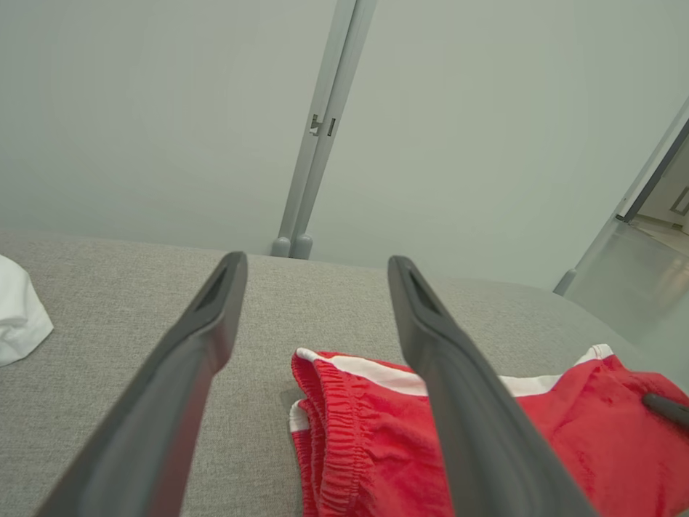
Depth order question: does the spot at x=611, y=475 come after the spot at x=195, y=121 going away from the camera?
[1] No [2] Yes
1

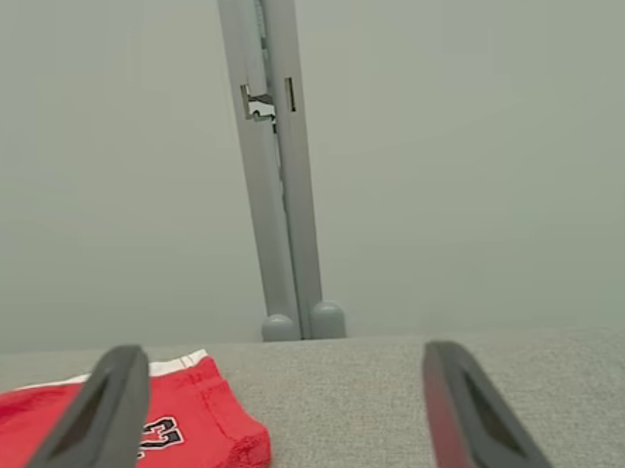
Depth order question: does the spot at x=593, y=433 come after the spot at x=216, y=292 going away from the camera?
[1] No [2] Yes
1

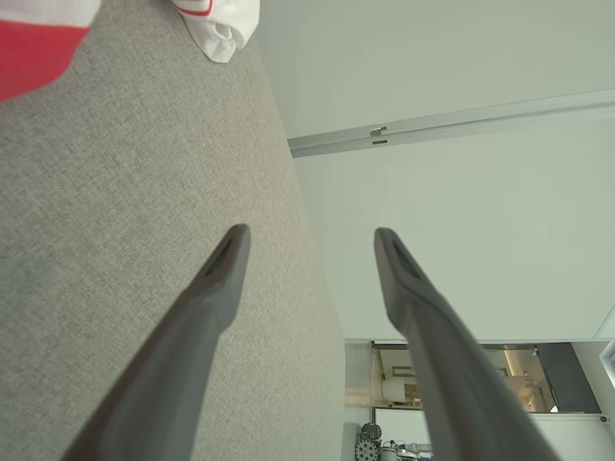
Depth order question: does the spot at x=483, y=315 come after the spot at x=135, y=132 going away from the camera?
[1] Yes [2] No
1

